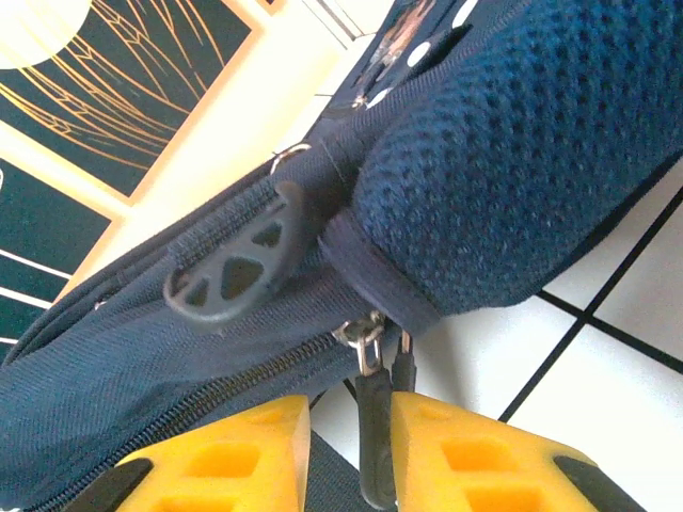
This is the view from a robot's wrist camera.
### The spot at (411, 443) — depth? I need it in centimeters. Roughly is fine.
around 7 centimeters

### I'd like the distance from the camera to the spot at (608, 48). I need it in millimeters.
around 63 millimeters

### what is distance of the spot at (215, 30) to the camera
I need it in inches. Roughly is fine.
around 23 inches

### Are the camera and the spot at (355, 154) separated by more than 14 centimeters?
no

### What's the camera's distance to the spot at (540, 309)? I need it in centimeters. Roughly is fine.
around 18 centimeters

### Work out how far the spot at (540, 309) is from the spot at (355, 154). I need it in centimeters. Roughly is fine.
around 13 centimeters

